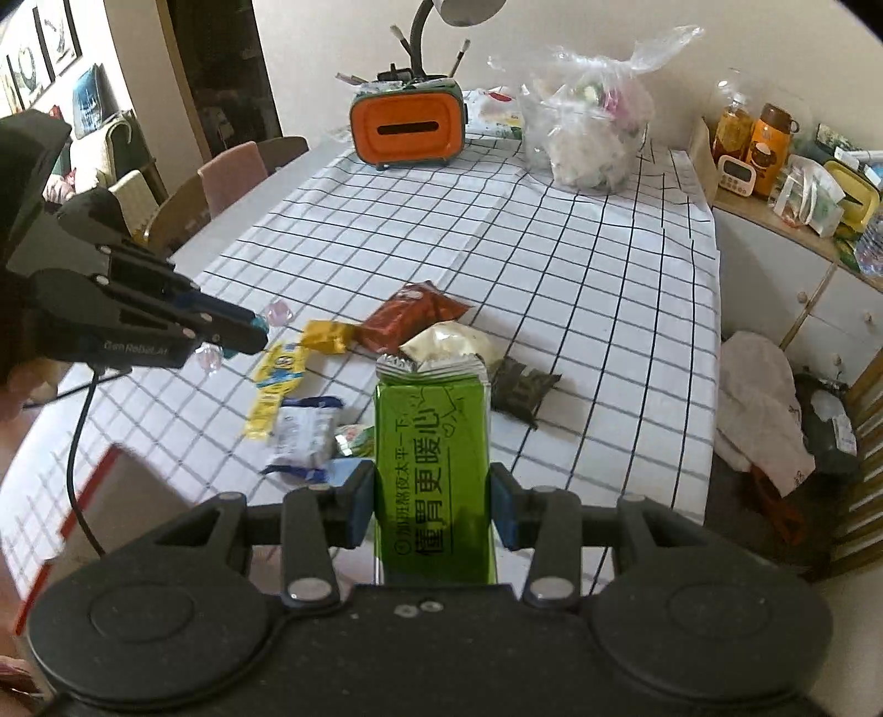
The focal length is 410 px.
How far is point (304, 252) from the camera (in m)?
0.524
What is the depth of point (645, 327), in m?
0.403
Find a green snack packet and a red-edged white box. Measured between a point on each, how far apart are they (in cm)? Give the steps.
Green snack packet: pixel (432, 442), depth ≈ 13.3 cm
Red-edged white box: pixel (119, 497), depth ≈ 24.2 cm
Difference in the image plane ≈ 25.6 cm
Depth difference = 24.2 − 13.3 = 10.9 cm
Total distance = √(difference in the image plane² + depth difference²) = √(25.6² + 10.9²) = 27.8 cm
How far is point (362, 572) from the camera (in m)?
0.279
